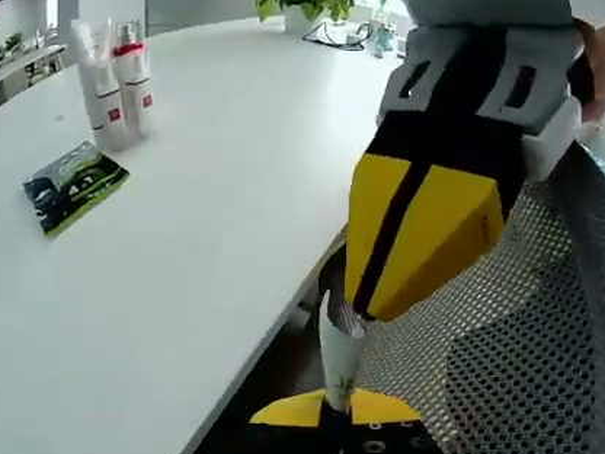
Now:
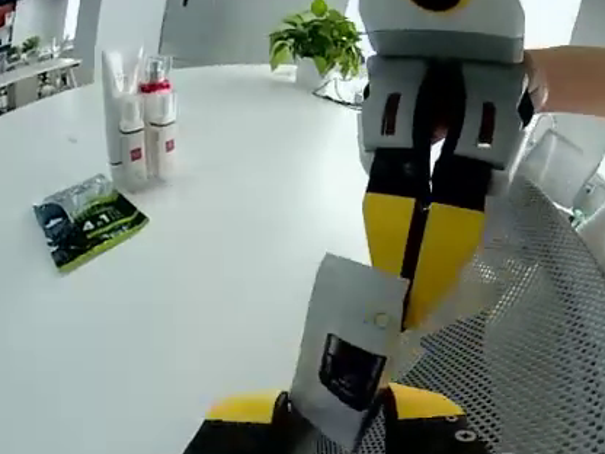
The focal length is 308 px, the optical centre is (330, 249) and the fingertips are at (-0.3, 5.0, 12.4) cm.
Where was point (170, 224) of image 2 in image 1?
[153, 175]
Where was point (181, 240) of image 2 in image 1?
[165, 190]
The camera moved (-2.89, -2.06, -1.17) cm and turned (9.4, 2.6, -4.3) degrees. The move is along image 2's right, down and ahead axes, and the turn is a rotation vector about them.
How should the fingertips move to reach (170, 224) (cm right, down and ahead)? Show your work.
In image 1: (153, 175)
Lens distortion: too large to triangulate
Depth by eye: about 29.7 cm
Right of the camera: about -17.0 cm
Down from the camera: about -2.6 cm
Offset = (right, down, depth) - fingertips = (-17.0, -2.6, 29.7) - (-0.3, 5.0, 12.4) = (-16.7, -7.6, 17.3) cm
Is that point where the fingertips would close? no
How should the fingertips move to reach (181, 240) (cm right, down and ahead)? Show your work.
In image 1: (165, 190)
Lens distortion: too large to triangulate
Depth by eye: about 28.4 cm
Right of the camera: about -15.0 cm
Down from the camera: about -0.9 cm
Offset = (right, down, depth) - fingertips = (-15.0, -0.9, 28.4) - (-0.3, 5.0, 12.4) = (-14.7, -5.9, 16.0) cm
Is that point where the fingertips would close? no
